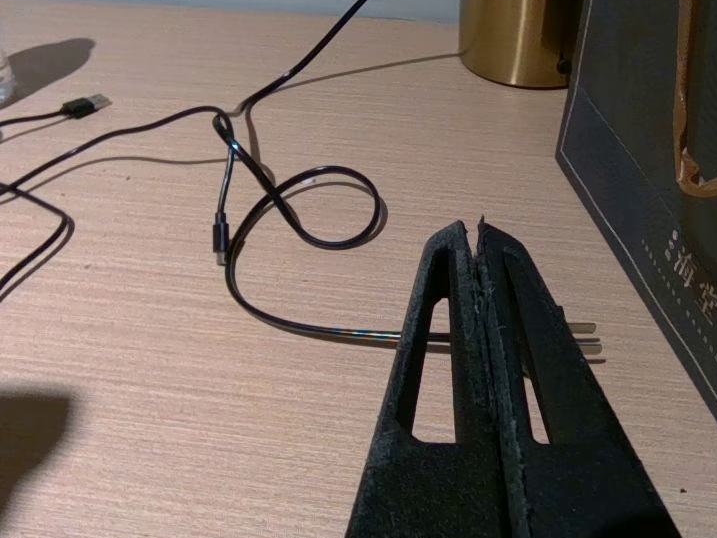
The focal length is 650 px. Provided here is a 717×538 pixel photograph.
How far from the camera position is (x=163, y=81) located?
523 millimetres

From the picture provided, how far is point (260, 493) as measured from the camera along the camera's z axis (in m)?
0.265

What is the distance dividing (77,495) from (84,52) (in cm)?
42.1

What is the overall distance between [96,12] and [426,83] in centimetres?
33.8

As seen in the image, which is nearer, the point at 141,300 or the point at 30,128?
the point at 141,300

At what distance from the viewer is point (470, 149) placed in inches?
17.19

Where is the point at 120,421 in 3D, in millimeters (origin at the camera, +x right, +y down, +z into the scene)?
(-104, 67, 295)

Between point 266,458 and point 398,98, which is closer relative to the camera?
point 266,458

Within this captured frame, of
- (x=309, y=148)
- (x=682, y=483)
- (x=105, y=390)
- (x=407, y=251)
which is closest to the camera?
(x=682, y=483)

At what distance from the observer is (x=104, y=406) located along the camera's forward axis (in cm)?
30.1

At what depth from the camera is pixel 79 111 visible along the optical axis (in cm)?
48.5

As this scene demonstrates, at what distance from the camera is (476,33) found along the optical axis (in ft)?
1.621

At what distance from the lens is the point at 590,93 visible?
0.354 m

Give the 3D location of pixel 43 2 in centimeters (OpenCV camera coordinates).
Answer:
(-30.5, -25.9, 65.5)

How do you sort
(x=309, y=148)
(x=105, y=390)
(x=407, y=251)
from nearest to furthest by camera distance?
1. (x=105, y=390)
2. (x=407, y=251)
3. (x=309, y=148)

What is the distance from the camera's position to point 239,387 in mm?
304

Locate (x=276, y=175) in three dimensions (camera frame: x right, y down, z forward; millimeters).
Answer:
(-52, -60, 425)

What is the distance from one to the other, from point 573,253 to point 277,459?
0.647 ft

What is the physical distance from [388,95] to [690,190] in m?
0.310

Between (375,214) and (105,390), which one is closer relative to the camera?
(105,390)

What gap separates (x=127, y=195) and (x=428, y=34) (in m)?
0.302

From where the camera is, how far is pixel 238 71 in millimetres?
530

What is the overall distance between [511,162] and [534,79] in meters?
0.104
